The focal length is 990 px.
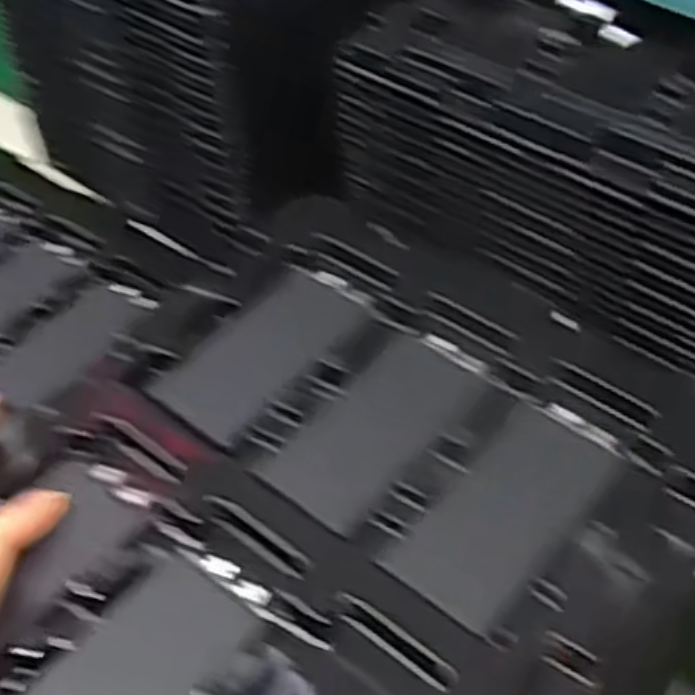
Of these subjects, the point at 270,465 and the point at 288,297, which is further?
the point at 288,297

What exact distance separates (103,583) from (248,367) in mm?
99

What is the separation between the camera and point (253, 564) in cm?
33.4

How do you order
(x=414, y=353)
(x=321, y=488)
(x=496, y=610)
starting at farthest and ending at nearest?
(x=414, y=353)
(x=321, y=488)
(x=496, y=610)

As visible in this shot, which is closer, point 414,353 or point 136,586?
point 136,586

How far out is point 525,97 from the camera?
39.1 centimetres

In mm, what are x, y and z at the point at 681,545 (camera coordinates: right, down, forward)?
(110, 65, 325)

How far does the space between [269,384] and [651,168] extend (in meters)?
0.165

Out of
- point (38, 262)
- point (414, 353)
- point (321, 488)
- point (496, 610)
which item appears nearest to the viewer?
point (496, 610)

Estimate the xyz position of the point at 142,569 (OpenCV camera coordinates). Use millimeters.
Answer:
(-67, 73, 333)

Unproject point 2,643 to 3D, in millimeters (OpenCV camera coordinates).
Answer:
(-110, 94, 325)

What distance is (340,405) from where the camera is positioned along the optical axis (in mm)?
371

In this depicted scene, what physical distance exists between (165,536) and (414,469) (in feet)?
0.289

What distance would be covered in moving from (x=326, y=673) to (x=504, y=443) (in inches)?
3.96

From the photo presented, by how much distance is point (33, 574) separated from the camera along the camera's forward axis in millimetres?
335

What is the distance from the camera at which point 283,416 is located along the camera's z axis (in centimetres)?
37.0

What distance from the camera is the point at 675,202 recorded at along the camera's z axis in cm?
35.9

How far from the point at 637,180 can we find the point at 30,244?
350 millimetres

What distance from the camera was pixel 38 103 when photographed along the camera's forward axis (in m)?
0.675

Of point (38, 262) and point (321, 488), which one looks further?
point (38, 262)

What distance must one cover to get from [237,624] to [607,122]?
22.7cm

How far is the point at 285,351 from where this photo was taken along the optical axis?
0.389m

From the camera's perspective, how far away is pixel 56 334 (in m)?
0.522
